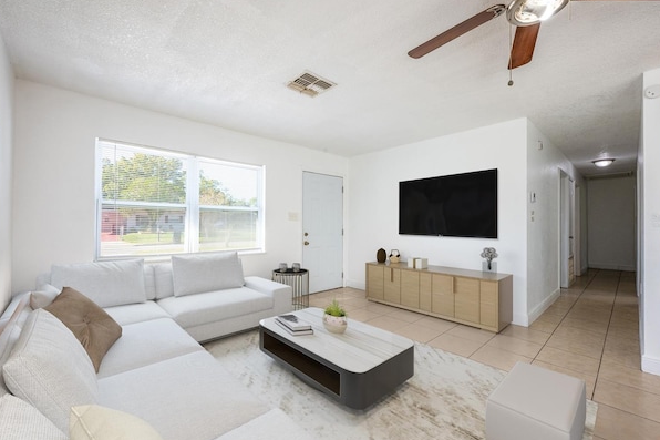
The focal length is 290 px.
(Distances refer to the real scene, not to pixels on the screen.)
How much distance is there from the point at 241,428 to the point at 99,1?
2.47 meters

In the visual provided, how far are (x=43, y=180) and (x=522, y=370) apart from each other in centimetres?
436

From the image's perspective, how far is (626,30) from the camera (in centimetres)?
194

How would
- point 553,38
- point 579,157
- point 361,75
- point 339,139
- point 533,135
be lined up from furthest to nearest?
point 579,157, point 339,139, point 533,135, point 361,75, point 553,38

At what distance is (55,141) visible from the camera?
3.01 metres

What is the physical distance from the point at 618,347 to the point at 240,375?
3.68 metres

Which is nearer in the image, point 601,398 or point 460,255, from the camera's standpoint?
point 601,398

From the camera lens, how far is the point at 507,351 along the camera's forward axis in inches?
112

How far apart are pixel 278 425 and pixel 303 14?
7.35 feet

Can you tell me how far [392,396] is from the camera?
2122mm

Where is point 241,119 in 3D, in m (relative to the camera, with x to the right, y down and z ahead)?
(-1.10, -1.28, 3.75)

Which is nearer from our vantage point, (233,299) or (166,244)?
(233,299)

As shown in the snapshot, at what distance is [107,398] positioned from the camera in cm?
142

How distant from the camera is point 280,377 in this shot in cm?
237

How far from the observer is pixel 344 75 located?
259cm

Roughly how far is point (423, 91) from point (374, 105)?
57 cm

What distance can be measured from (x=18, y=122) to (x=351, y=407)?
12.5 feet

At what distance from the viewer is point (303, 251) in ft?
16.6

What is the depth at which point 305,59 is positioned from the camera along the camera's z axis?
2.35m

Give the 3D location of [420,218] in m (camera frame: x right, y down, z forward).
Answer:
(1.44, -0.02, 4.61)

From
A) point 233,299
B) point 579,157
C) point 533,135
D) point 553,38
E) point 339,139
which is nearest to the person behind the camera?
point 553,38

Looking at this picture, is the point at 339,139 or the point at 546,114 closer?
the point at 546,114

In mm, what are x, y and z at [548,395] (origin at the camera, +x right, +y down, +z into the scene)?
(1192, 951, 1562)
